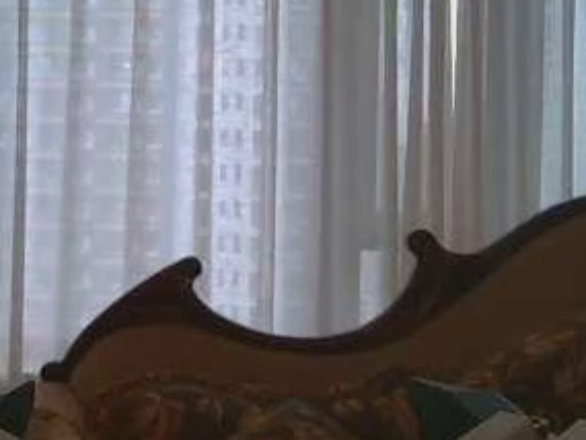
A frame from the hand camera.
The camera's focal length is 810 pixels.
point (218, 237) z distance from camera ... 253.1 centimetres
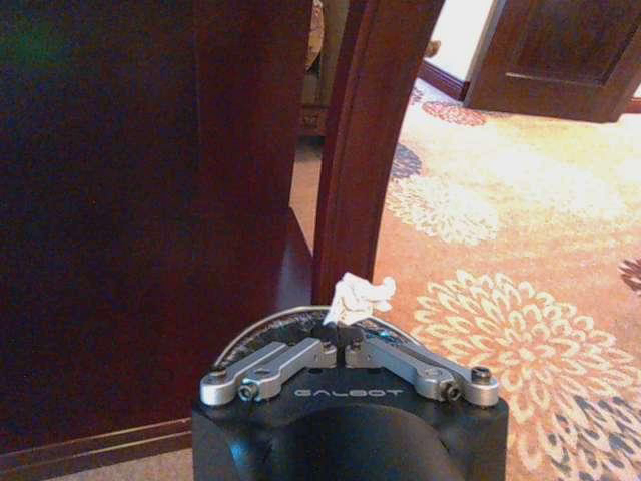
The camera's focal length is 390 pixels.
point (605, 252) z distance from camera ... 103.1 centimetres
